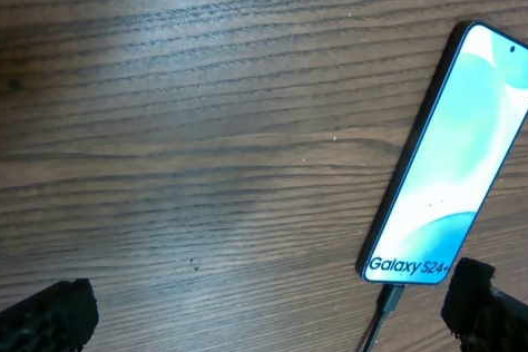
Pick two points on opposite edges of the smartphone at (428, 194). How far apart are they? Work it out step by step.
True size ≈ 15.6 cm
Opposite edges: (386, 281), (508, 36)
Size in the image = √((508 - 386)² + (281 - 36)²) = 274 px
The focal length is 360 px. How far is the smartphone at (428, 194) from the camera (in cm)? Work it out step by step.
Distance from the camera = focal length × true size / size in the image = 360 × 15.6 / 274 = 20.5 cm
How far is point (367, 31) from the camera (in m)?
0.170
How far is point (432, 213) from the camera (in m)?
0.221
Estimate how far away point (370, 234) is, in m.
0.219
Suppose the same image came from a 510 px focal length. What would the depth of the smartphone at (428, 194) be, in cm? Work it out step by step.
Distance from the camera = focal length × true size / size in the image = 510 × 15.6 / 274 = 29.0 cm
